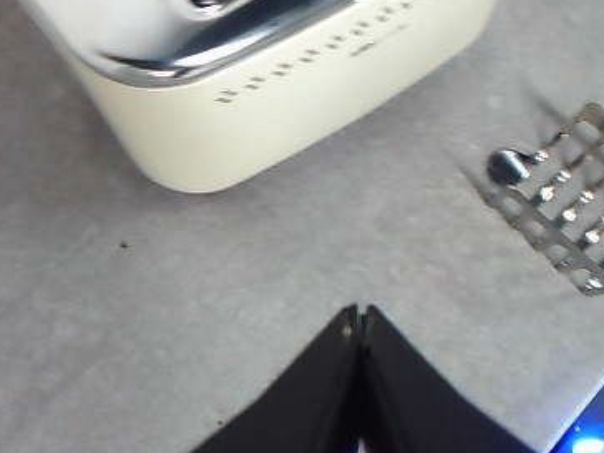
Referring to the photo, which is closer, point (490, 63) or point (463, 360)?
point (463, 360)

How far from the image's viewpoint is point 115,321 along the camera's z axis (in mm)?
438

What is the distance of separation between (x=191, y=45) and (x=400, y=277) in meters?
0.219

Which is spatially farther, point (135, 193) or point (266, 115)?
point (135, 193)

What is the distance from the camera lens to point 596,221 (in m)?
0.457

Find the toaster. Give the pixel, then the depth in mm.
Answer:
(263, 29), 286 mm

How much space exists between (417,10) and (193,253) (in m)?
0.194

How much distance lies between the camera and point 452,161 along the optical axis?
18.38 inches

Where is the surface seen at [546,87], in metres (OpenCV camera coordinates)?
(0.161, -0.092, 0.481)

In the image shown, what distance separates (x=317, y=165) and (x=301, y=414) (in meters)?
0.375

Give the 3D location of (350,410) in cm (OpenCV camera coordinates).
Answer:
(0.7, 2.7, 11.3)

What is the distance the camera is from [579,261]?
0.452 meters

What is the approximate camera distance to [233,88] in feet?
1.016

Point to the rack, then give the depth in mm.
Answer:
[588,196], 459 mm

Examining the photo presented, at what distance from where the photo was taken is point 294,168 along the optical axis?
1.518 ft

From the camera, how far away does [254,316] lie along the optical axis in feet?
1.446

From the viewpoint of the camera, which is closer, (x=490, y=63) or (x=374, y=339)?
(x=374, y=339)

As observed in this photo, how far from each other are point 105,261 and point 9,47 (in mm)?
150

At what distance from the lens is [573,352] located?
441mm
